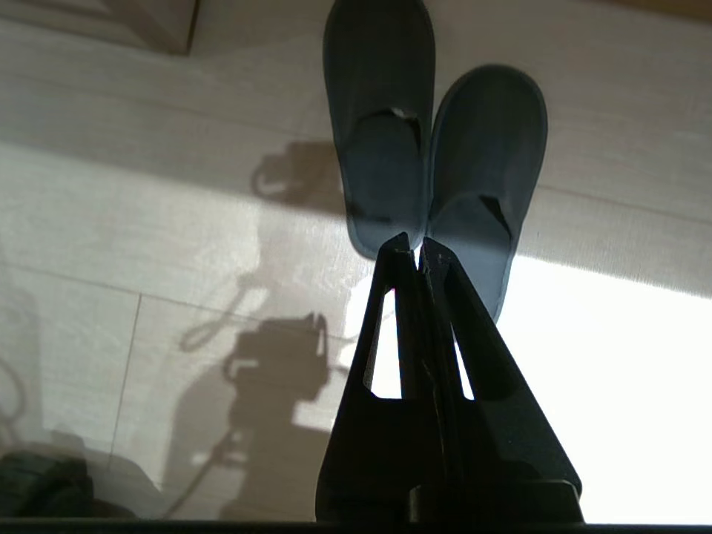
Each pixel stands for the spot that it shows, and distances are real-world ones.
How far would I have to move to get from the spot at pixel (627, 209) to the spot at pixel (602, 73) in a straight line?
~137 mm
